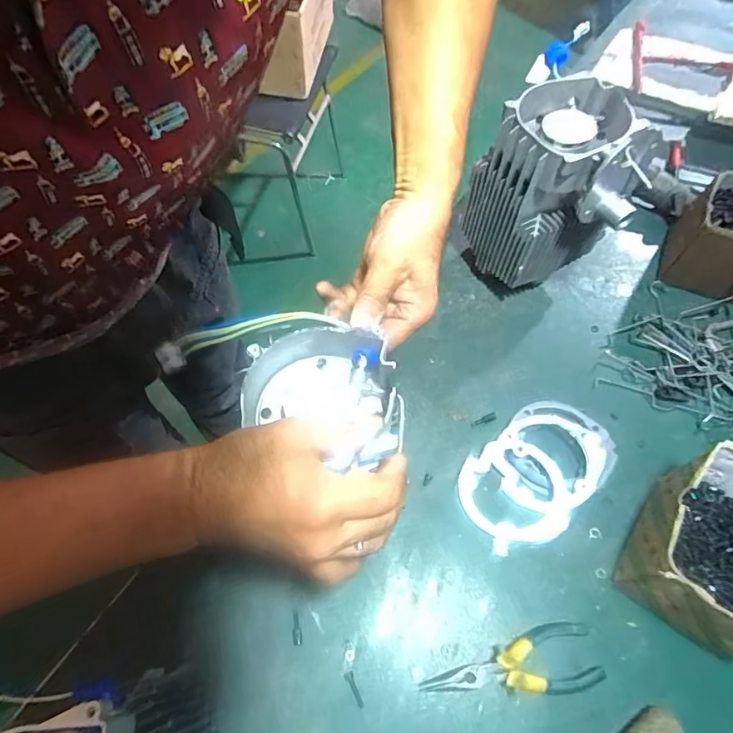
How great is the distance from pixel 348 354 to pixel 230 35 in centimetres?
22.3

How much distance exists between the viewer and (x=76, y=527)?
0.728 ft

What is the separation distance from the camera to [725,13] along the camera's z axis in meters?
0.975

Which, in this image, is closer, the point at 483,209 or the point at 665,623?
the point at 665,623

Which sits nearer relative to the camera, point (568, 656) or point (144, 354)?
point (568, 656)

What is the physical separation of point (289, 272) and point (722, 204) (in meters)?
1.348

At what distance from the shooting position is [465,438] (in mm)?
534

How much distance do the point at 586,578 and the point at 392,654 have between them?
20.4cm

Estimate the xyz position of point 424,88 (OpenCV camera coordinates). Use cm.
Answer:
(4.1, -20.6, 37.6)

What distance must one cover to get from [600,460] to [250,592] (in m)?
0.386

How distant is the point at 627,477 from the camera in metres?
0.518

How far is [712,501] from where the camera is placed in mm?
477

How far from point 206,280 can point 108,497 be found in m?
0.414

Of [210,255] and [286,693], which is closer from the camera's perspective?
[286,693]

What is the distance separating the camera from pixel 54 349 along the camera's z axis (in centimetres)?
42.0

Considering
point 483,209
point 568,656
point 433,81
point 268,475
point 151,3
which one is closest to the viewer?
point 151,3

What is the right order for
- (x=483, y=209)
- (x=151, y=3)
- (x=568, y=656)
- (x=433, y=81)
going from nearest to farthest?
1. (x=151, y=3)
2. (x=433, y=81)
3. (x=568, y=656)
4. (x=483, y=209)

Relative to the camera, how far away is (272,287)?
5.737 ft

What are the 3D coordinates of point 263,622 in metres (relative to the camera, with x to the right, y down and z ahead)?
(-0.102, 0.252, 0.435)

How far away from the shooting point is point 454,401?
0.563 m

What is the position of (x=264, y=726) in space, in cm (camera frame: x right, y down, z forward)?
(-9.2, 32.3, 39.1)

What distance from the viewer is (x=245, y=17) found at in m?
0.214

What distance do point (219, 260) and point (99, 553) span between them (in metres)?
0.461
